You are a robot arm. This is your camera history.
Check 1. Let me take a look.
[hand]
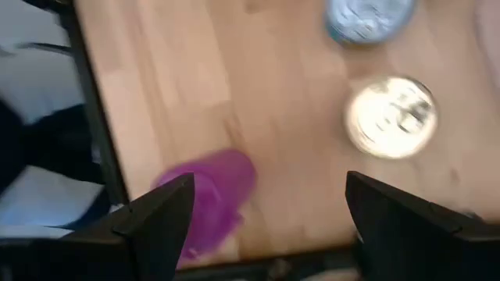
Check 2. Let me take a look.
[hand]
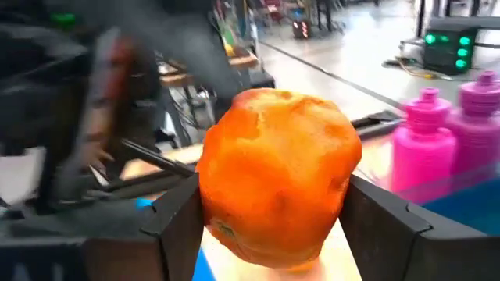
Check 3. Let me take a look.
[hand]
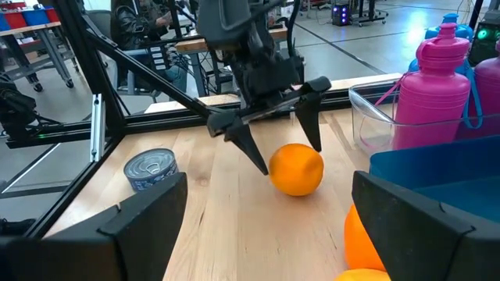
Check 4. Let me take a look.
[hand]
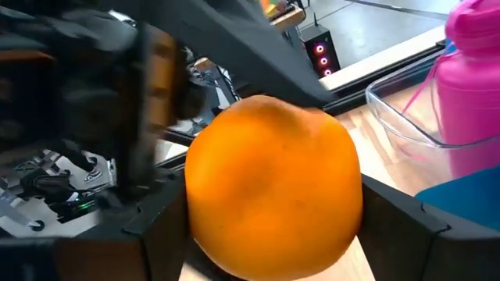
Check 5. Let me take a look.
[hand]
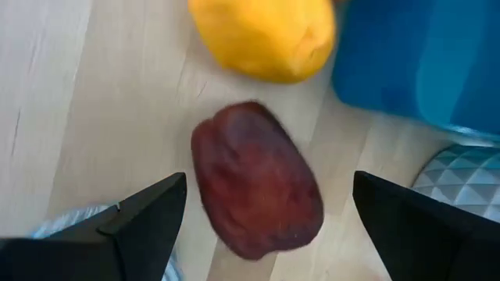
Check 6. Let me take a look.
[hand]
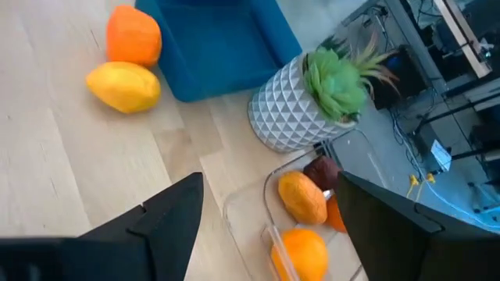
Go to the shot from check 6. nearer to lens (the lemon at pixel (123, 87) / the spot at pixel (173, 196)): spot at pixel (173, 196)
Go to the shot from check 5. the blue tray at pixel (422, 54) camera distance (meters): 0.110
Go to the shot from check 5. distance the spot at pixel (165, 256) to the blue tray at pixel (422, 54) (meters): 0.131
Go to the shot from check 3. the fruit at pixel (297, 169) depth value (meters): 0.335
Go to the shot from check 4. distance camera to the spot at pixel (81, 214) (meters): 0.660
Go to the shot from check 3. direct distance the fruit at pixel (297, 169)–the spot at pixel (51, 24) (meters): 4.654
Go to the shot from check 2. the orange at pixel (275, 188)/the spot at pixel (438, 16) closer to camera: orange at pixel (275, 188)
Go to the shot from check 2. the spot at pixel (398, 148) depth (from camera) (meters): 0.349
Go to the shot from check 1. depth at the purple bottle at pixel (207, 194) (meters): 0.191
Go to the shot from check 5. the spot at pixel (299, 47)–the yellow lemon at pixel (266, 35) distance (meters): 0.015
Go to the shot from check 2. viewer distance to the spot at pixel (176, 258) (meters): 0.071
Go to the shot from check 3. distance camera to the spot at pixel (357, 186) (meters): 0.103
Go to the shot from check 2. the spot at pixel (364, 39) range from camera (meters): 4.767
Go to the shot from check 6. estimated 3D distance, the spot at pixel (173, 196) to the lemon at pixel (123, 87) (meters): 0.235
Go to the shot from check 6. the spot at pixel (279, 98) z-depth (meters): 0.365
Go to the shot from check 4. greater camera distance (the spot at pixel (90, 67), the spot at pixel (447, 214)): spot at pixel (90, 67)
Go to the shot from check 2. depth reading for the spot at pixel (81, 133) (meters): 0.136
